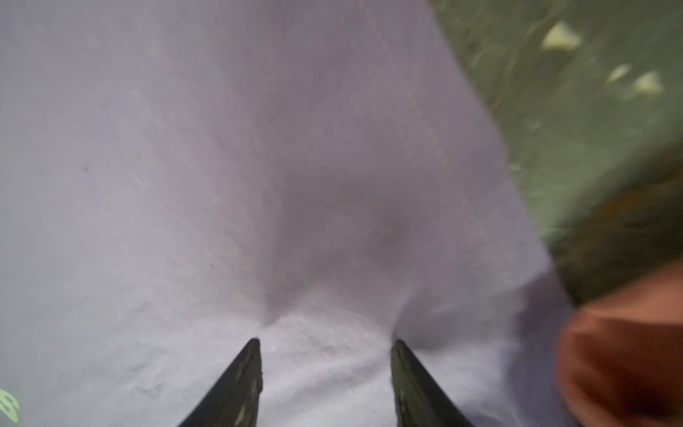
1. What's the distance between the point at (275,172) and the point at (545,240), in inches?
4 inches.
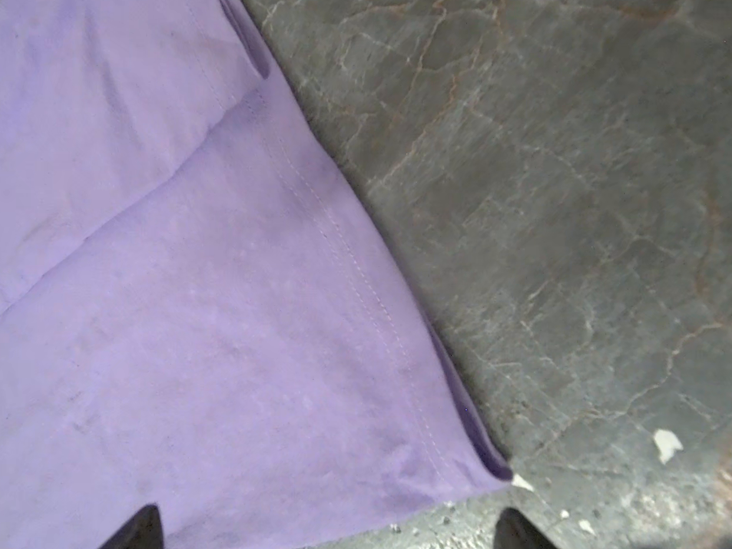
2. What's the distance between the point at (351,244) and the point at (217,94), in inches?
4 inches.
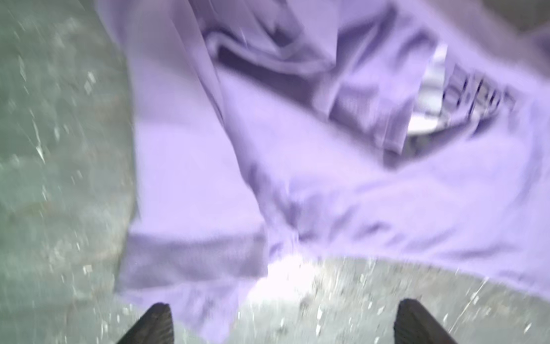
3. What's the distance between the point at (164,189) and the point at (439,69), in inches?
8 inches.
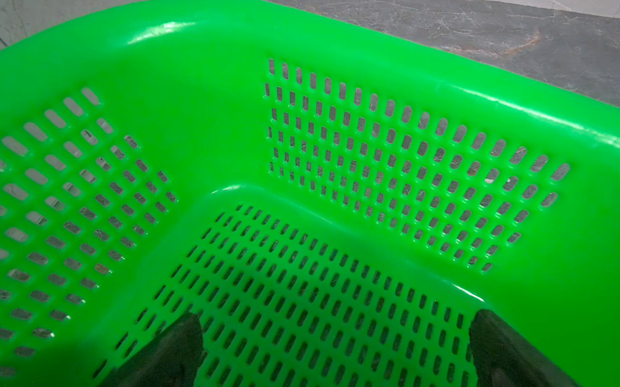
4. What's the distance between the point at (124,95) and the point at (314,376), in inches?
6 inches.
